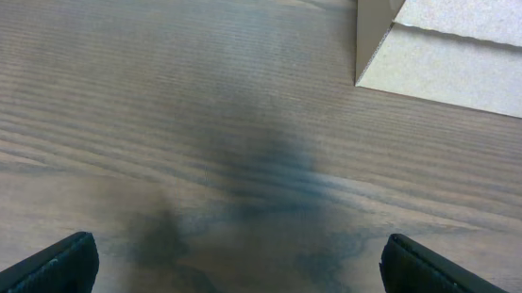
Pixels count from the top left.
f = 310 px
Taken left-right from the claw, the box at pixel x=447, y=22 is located five inches right.
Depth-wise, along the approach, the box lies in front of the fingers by four inches.
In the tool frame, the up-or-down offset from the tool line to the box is two inches up.
